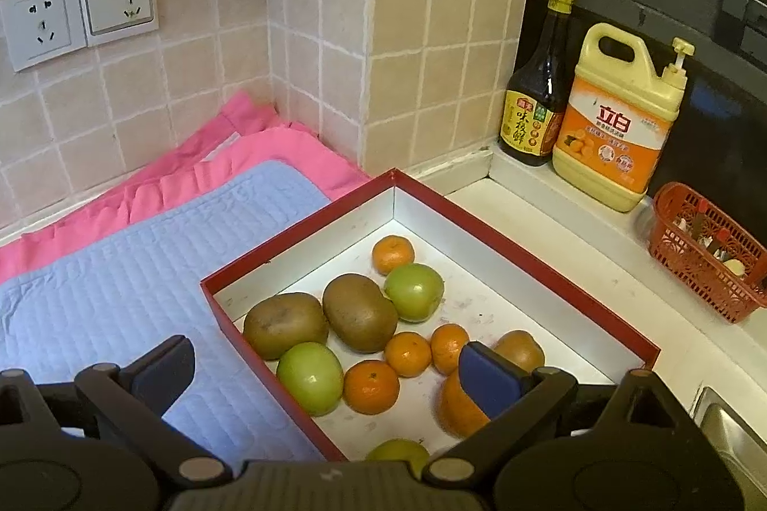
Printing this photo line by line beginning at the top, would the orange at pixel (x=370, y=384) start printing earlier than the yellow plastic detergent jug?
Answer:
No.
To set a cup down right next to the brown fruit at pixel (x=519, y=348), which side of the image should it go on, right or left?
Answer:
Right.
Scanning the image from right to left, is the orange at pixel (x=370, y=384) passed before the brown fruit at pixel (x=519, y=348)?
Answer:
No.
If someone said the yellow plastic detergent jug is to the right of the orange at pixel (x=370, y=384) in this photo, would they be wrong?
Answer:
No.
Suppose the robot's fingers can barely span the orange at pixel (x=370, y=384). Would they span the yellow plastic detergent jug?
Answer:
No.
